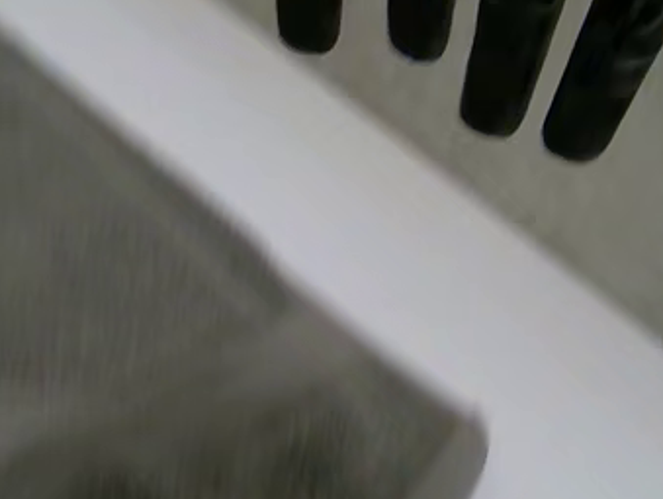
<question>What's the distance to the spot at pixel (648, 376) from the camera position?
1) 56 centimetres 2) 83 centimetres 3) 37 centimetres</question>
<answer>1</answer>
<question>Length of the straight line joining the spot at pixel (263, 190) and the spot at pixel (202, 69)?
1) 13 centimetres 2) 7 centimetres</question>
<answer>1</answer>
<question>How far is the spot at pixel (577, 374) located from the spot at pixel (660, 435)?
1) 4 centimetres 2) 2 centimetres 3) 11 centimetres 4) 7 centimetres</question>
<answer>4</answer>
